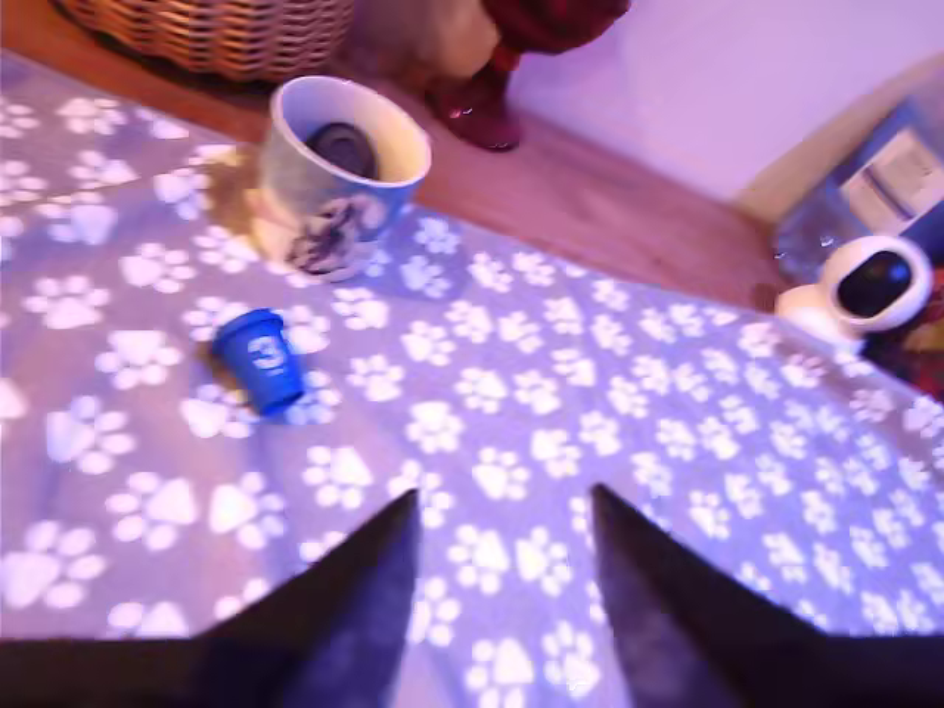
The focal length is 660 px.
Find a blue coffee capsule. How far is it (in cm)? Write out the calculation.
Location: (258, 359)
Endpoints: (234, 318), (296, 401)
Apparent size = sqrt((296 - 234)^2 + (401 - 318)^2) = 104 px
True size ≈ 4.6 cm
Depth = focal length * true size / apparent size = 660 * 4.6 / 104 = 29.2 cm
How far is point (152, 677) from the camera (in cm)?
5.6
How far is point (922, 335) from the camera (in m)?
0.56
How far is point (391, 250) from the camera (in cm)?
42.4
